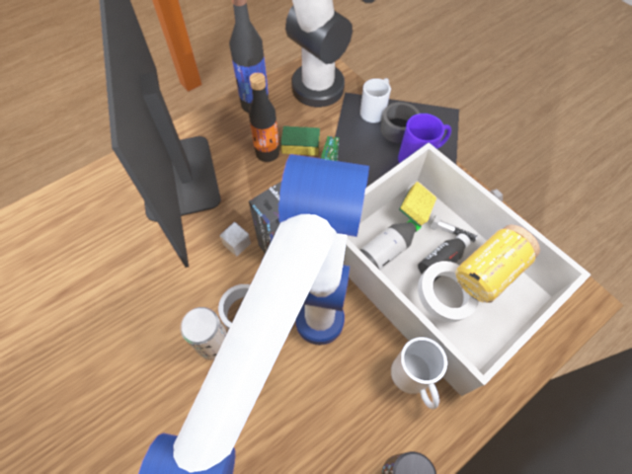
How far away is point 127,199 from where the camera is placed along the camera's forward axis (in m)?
1.004

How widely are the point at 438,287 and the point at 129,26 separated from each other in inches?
31.53

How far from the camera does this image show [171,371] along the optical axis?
822mm

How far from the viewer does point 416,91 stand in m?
2.210

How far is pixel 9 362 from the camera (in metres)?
0.827

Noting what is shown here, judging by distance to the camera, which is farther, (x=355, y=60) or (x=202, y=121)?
(x=355, y=60)

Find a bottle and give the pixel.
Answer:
(445, 253)

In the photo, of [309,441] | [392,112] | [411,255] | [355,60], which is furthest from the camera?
[355,60]

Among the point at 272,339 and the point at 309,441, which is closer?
the point at 272,339

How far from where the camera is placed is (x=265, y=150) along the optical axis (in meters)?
1.020

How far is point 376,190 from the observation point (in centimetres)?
89.7

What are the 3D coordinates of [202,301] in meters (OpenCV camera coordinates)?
(-0.231, 0.132, 0.888)

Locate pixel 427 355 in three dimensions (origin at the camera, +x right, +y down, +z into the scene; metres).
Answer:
(0.205, 0.217, 0.802)

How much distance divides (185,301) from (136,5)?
91.64 inches

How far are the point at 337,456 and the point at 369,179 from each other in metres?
0.597

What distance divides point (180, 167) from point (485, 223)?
674 mm

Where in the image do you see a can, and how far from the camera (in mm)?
[203,332], 734 mm

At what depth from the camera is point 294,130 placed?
1061 mm

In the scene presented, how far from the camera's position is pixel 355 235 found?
43.5cm
